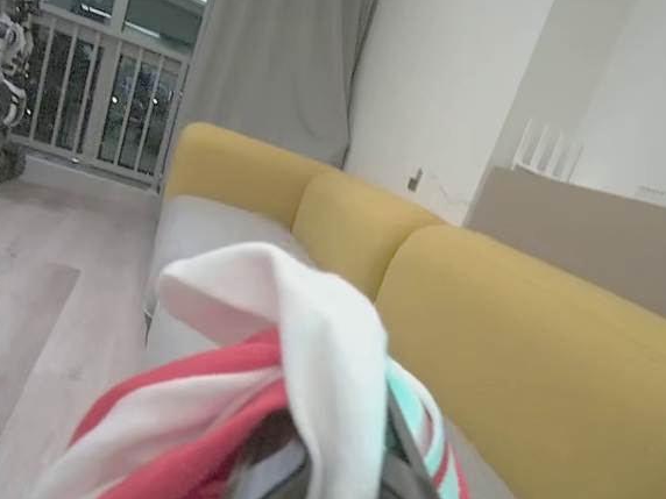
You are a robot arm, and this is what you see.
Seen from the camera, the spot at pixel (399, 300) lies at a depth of 1.58 m.
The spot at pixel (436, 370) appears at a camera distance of 1.28 m.
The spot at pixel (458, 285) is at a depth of 1.33 m.
